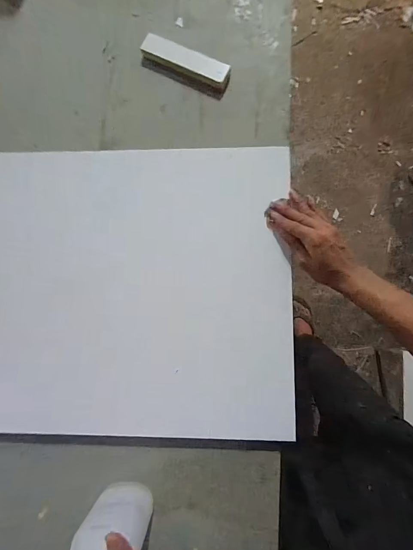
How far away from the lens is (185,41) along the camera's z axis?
551 mm

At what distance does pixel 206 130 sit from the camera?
1.716 feet

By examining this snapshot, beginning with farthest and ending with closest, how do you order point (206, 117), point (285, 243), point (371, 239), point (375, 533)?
point (371, 239) > point (206, 117) > point (285, 243) > point (375, 533)

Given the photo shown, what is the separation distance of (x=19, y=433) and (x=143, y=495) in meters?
0.24

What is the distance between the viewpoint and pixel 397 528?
321 mm

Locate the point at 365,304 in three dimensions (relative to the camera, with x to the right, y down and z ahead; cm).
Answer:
(22.2, 4.1, 41.1)

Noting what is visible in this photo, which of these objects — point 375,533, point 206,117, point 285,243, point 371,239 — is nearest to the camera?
point 375,533

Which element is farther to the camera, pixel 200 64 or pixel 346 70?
pixel 346 70

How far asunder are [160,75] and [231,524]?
2.522 feet

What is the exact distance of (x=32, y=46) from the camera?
53.2 centimetres

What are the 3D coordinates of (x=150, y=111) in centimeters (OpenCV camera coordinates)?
(-10.3, -30.2, 53.9)

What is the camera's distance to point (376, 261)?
133.9 cm

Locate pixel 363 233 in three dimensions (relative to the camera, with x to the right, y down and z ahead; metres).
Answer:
(0.726, -0.194, 1.356)

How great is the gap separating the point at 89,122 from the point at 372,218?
1.28 m

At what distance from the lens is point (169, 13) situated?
547 millimetres

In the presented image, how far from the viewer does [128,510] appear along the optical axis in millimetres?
414

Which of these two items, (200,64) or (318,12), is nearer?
(200,64)

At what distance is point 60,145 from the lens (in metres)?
0.54

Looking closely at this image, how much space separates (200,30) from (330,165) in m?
1.04

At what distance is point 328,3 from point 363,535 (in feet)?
6.82

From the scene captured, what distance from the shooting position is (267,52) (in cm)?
51.4

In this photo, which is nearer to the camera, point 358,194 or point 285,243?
point 285,243

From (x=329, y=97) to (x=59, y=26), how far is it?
1333 millimetres
